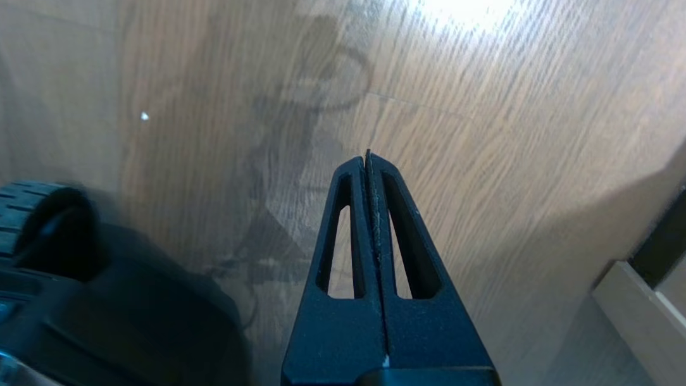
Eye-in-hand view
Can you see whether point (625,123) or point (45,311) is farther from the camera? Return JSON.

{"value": "point (625,123)"}

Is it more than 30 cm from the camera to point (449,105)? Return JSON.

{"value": true}

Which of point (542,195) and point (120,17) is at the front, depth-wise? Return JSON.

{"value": "point (120,17)"}

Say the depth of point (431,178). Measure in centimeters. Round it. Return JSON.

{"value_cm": 47}

